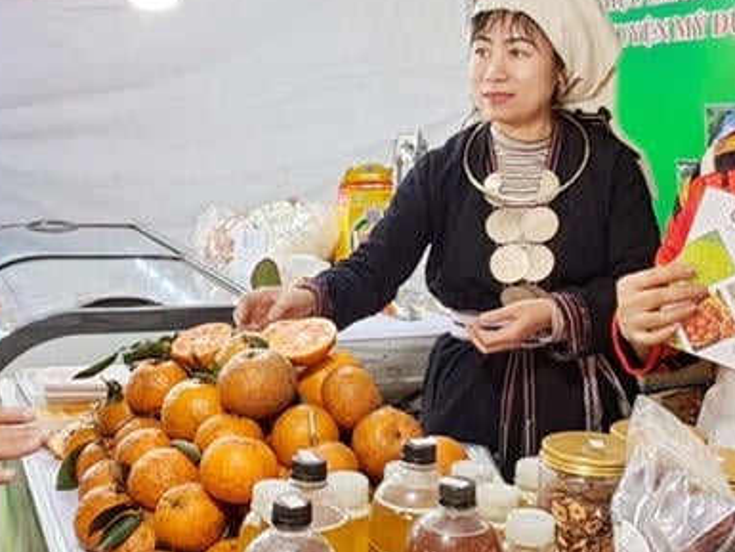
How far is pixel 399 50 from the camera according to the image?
6230 mm

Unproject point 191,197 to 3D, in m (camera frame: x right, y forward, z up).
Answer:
(-0.96, 6.13, 0.41)

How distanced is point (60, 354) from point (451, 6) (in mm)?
3642

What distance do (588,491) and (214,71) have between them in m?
5.32

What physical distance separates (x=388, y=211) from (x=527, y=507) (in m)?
1.30

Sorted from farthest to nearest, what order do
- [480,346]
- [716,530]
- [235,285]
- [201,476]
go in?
1. [235,285]
2. [480,346]
3. [201,476]
4. [716,530]

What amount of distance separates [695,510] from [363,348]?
231cm

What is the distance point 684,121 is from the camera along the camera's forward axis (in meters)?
4.44

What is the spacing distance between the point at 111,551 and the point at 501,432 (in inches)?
36.9

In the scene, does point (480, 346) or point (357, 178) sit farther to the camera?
point (357, 178)

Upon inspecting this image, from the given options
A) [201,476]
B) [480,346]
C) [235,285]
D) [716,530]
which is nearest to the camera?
[716,530]

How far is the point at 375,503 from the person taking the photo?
1.12 meters

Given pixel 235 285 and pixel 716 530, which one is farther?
pixel 235 285

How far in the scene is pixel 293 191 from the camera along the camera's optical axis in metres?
6.32

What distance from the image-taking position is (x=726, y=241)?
152 centimetres

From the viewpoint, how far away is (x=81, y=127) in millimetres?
5983

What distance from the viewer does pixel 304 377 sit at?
161 centimetres

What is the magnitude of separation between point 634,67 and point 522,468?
3.68m

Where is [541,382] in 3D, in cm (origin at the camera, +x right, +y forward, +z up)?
(32, 214, -21)

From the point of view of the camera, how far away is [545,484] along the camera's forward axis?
112 centimetres

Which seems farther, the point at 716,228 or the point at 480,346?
the point at 480,346

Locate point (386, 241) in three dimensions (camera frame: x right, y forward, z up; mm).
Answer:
(36, 2323, 65)

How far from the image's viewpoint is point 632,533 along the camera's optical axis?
2.83ft
